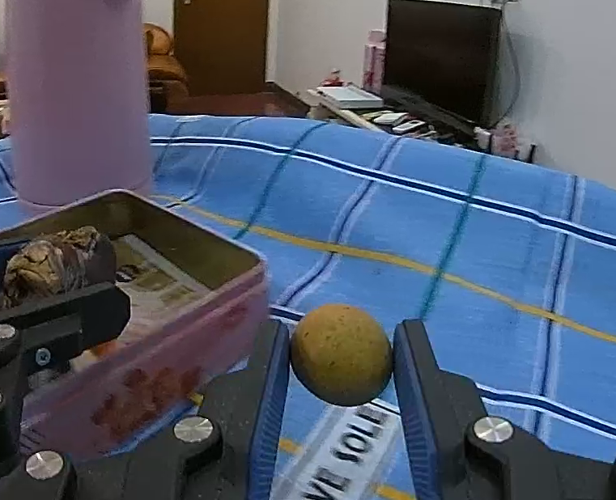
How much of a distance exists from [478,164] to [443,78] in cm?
164.0

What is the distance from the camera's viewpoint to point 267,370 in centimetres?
10.4

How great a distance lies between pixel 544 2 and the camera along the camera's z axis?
1413 millimetres

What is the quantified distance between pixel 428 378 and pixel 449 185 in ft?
0.958

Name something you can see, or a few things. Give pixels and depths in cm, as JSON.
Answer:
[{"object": "small round tan fruit", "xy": [341, 353], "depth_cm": 11.7}, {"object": "tin", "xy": [170, 345], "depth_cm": 21.0}]

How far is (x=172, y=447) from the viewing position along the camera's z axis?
7.7 centimetres

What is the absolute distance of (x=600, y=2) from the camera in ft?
3.939

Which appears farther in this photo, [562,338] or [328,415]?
[562,338]

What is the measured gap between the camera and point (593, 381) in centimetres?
23.7

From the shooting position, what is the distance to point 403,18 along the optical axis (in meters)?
1.996

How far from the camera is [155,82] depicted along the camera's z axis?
3259mm

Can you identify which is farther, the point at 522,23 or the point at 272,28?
the point at 272,28

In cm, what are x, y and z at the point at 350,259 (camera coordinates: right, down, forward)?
(2.9, 0.6, 33.9)

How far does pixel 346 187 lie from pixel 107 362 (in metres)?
0.247

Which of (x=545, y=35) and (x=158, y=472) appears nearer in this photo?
(x=158, y=472)

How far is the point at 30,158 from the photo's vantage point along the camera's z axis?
375 millimetres

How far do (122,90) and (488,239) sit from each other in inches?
12.31

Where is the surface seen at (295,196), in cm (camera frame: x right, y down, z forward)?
(-1.0, -4.2, 38.9)
